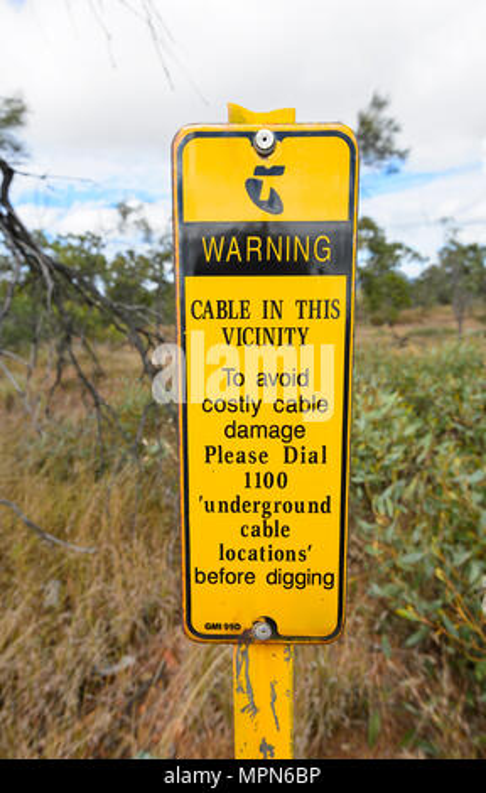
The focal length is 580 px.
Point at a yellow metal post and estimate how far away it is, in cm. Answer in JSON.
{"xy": [264, 662], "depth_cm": 38.4}
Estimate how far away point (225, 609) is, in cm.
37.4
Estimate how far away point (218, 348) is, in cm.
35.7
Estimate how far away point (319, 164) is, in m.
0.350
